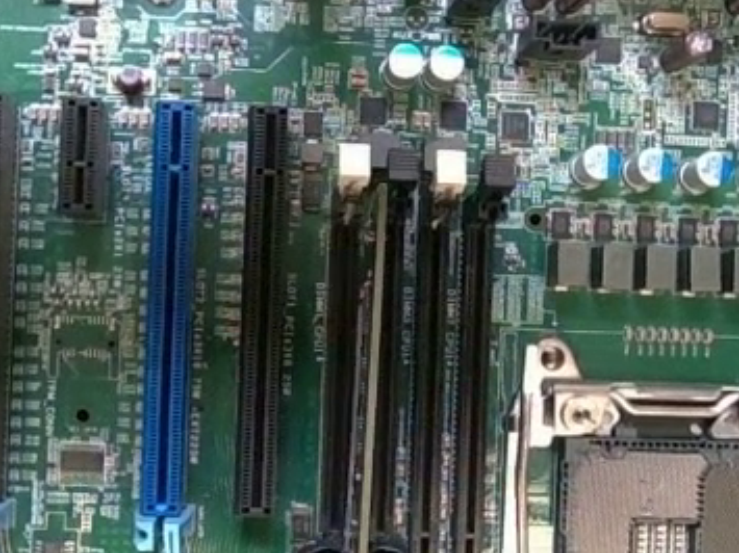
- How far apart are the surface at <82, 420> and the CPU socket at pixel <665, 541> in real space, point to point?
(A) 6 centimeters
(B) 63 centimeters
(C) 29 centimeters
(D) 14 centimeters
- D
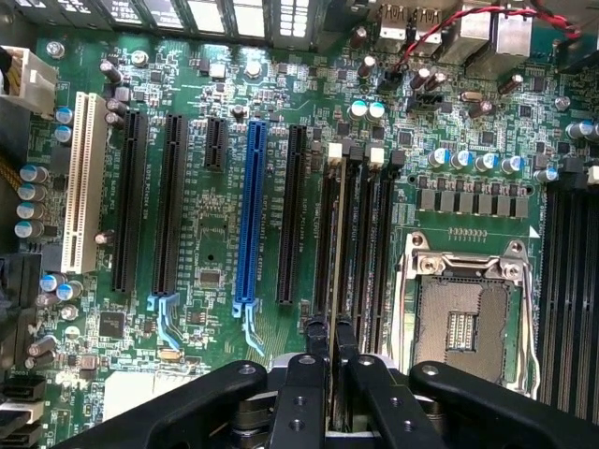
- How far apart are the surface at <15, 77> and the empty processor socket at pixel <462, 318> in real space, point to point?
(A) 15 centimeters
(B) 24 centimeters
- B
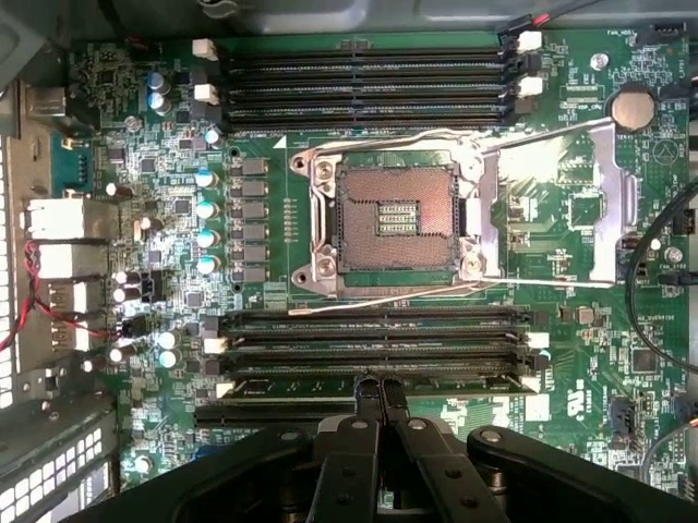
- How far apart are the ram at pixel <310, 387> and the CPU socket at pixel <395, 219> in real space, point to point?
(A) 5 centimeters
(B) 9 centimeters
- B
